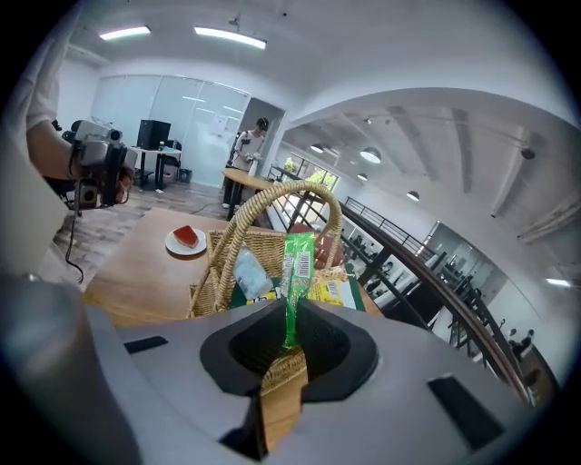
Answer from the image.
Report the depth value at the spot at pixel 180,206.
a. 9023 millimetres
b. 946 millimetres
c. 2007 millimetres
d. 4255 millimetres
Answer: c
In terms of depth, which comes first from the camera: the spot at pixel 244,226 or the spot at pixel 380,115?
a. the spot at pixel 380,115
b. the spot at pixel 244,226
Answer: b
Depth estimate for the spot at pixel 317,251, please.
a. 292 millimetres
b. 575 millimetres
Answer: b
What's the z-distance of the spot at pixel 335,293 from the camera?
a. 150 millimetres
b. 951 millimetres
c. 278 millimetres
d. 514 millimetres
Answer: a
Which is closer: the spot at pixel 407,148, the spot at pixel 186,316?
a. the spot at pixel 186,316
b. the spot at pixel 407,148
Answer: a
